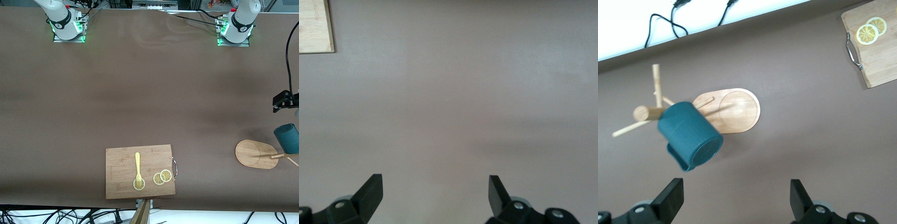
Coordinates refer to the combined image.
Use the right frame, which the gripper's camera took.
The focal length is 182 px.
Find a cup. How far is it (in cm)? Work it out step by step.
Pixel: (689, 133)
Edges: (664, 111), (708, 160)
Apparent size = sqrt((708 - 664)^2 + (160 - 111)^2) = 66 px
True size: about 12.2 cm
Distance = focal length * true size / apparent size = 182 * 12.2 / 66 = 33.6 cm
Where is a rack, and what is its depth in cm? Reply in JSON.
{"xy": [734, 109], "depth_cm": 55.7}
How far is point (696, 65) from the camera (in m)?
0.57
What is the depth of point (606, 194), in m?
0.59
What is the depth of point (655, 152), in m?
0.58
